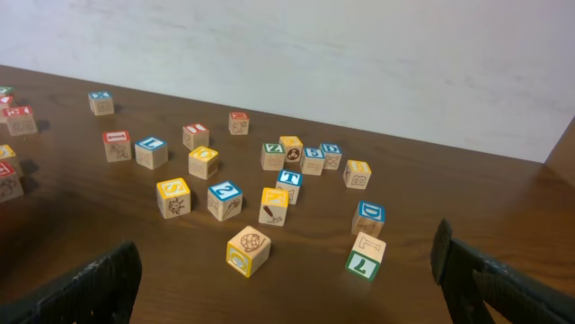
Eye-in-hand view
approach-axis distance from the gripper tips to the pale block at x=172, y=190: 203 millimeters.
L/R of the pale block at x=172, y=190 w.r.t. gripper: Left.
the green block at x=362, y=265 left/right from fingers: Right: 77 millimeters.
jaw tips to the green block at x=362, y=265 forward along the tool axis: 152 millimeters.
